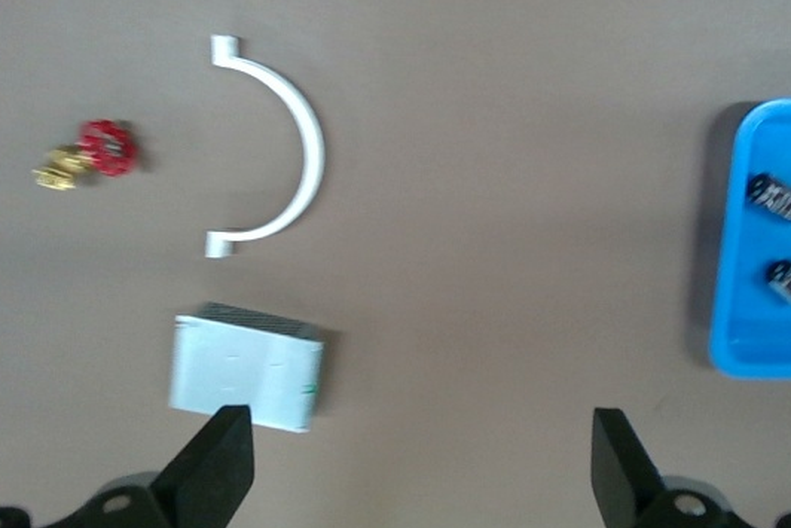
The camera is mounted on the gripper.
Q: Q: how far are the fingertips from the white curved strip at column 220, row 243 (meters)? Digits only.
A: 0.418
